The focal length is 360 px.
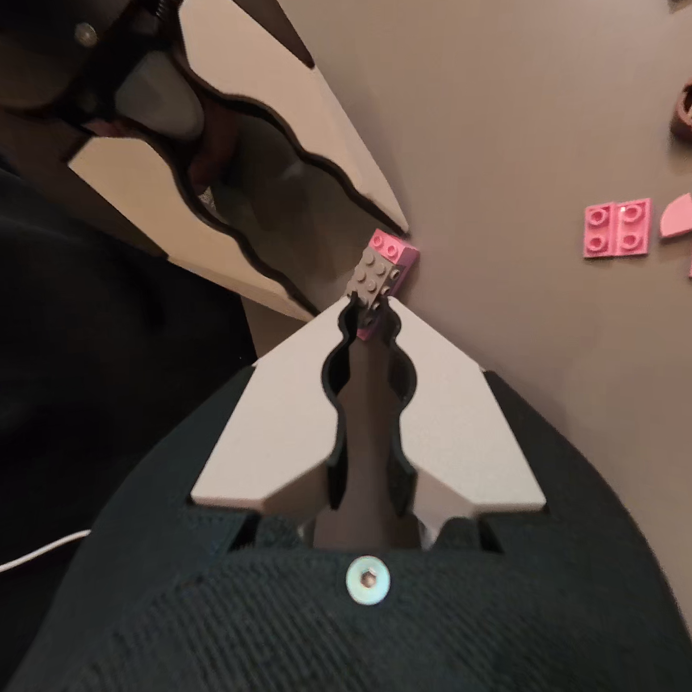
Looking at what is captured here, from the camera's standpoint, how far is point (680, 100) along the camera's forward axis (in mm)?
88

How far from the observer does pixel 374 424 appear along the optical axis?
172 millimetres

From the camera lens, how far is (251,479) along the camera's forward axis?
7.0cm

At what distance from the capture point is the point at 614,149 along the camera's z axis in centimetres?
10.5

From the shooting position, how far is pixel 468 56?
0.421 ft

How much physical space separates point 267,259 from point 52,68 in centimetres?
10.9

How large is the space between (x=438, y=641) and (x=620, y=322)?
4.31 inches

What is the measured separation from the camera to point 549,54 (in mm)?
113

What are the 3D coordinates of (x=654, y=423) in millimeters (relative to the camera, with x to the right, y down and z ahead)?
(97, 24, 107)

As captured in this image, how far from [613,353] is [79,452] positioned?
23.3cm

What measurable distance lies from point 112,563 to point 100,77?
0.143m

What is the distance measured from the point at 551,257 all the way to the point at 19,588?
9.66 inches

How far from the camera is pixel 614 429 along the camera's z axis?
114 millimetres

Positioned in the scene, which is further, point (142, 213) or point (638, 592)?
point (142, 213)

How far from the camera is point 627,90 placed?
4.00 inches

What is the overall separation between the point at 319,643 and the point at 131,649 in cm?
2.3

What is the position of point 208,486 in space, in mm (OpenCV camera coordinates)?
(-25, 25, 69)

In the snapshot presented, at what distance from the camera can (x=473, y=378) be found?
90 mm

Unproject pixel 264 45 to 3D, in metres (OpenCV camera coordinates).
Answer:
(-0.026, -0.098, 0.115)
